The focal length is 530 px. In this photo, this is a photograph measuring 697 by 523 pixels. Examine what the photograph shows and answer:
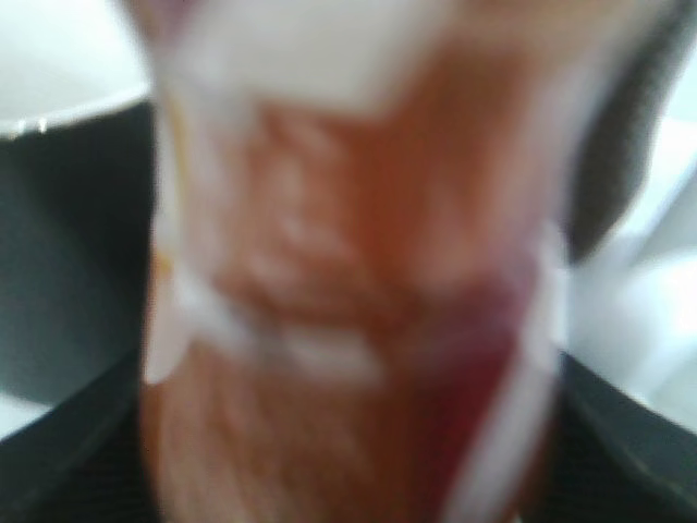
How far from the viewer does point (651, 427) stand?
7.3 cm

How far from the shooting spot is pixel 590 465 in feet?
0.24

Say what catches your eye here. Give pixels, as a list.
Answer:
- coffee (349, 274)

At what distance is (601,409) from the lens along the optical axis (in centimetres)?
7.7

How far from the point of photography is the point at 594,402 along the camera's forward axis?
3.09 inches

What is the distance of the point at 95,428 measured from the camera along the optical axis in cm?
7.1
